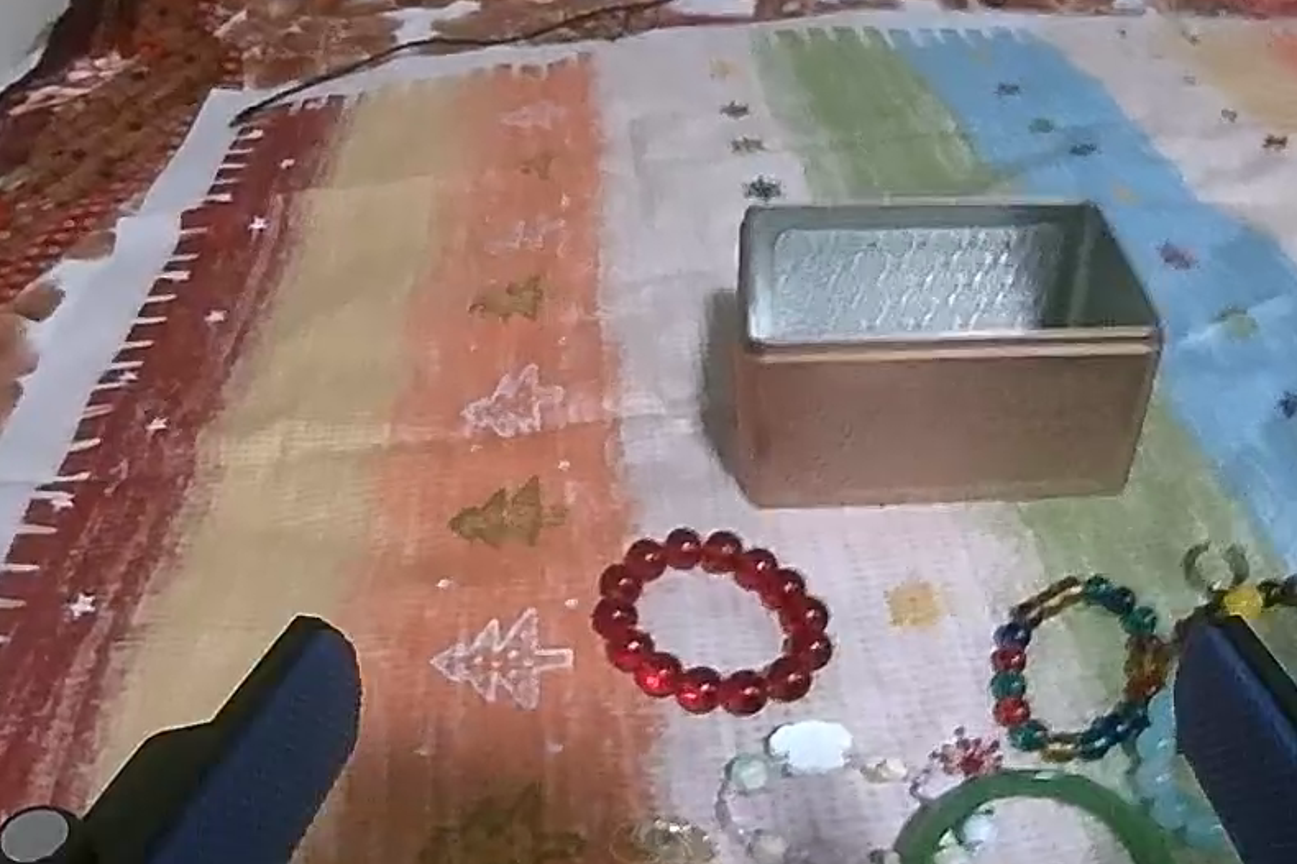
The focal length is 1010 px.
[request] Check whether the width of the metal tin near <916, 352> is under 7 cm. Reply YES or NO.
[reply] NO
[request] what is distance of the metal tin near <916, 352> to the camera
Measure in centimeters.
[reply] 32.0 cm
